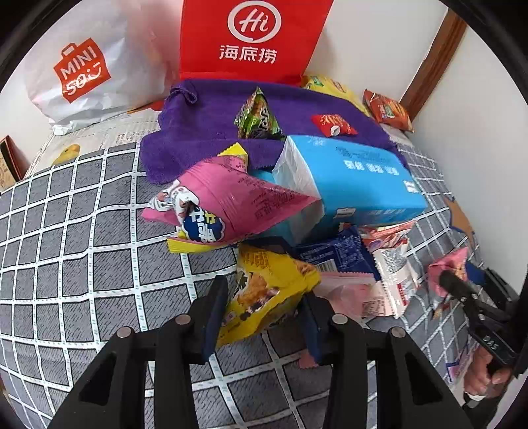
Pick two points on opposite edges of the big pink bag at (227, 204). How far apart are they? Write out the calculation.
True size ≈ 5.4 cm
Edge pixels: (203, 160), (246, 237)
Apparent size = √((246 - 203)² + (237 - 160)²) = 88 px
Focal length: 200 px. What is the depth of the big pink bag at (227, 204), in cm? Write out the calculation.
Depth = focal length × true size / apparent size = 200 × 5.4 / 88 = 12.3 cm
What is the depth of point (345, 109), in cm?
33.4
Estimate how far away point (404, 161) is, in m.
0.25
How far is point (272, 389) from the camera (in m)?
0.11
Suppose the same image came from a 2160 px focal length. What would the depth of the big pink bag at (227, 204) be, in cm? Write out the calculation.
Depth = focal length × true size / apparent size = 2160 × 5.4 / 88 = 132.5 cm
